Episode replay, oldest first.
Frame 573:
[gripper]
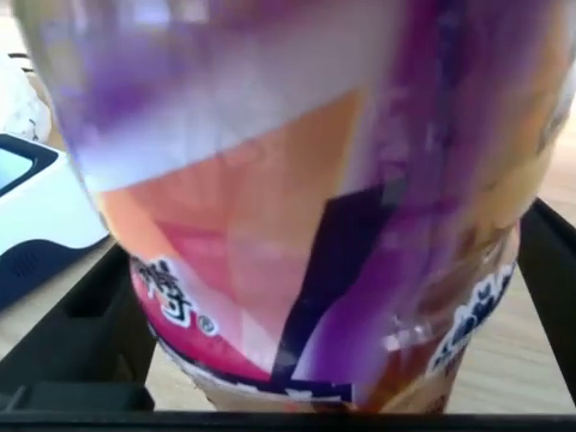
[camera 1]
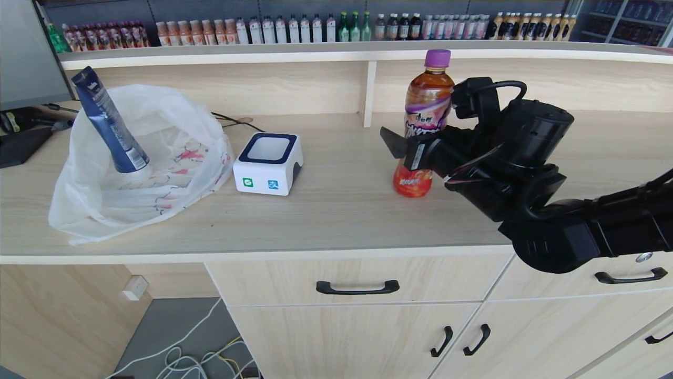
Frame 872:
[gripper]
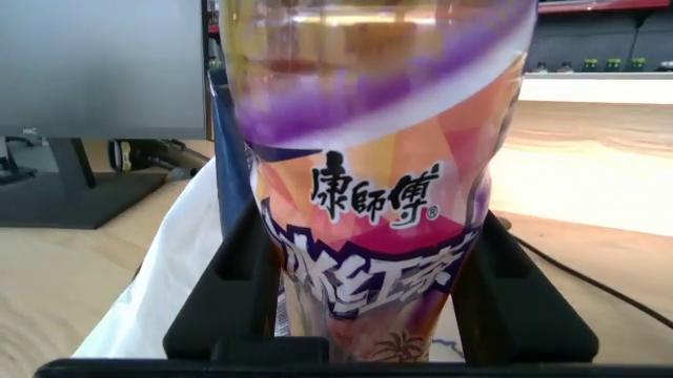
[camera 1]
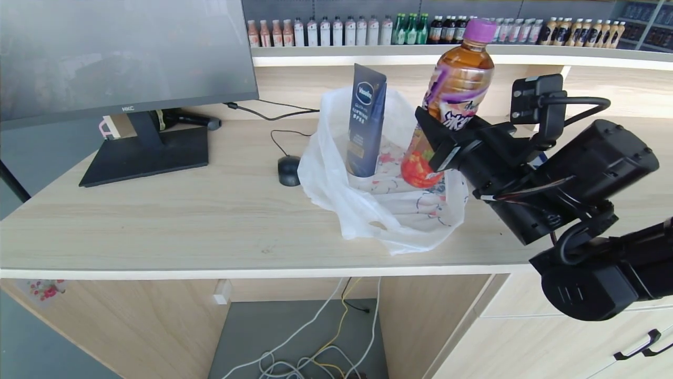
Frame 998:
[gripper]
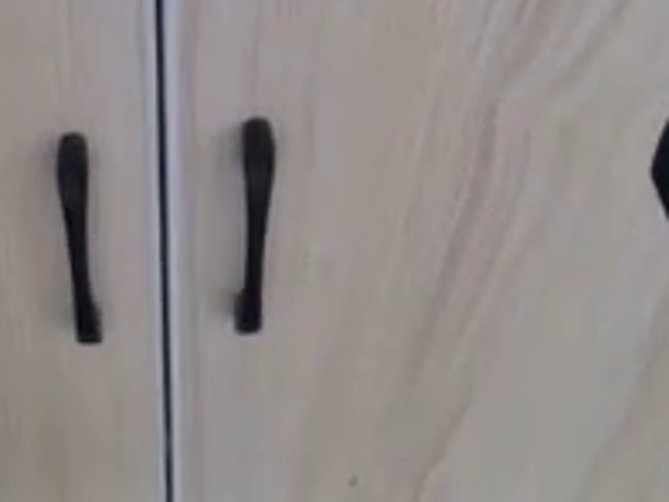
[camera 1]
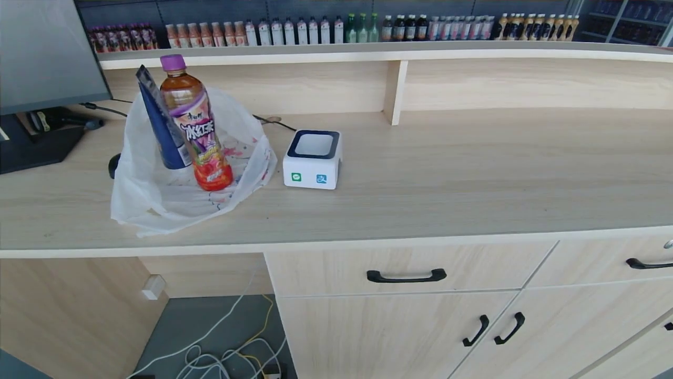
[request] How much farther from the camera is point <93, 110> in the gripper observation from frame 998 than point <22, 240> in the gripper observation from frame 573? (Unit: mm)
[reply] 185 mm
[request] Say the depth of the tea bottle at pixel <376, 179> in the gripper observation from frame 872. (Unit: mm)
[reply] about 65 mm
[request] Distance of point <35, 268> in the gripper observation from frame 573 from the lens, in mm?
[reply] about 249 mm
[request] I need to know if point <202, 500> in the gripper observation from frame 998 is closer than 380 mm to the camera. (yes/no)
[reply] no
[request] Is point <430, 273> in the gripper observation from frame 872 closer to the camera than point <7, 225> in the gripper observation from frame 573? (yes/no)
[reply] yes
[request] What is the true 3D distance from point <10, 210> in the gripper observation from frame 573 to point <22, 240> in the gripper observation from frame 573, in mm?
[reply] about 20 mm
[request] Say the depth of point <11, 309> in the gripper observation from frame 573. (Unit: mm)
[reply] about 243 mm
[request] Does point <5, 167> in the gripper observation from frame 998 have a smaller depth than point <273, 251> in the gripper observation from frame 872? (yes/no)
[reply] no
